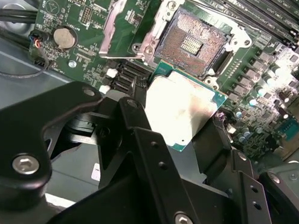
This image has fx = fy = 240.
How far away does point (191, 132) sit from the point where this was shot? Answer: 0.152 m
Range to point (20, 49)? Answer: 0.259 m
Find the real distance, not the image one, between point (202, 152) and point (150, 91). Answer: 0.049 m
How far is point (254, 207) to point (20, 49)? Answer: 0.268 m
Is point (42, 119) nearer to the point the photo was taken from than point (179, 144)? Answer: yep
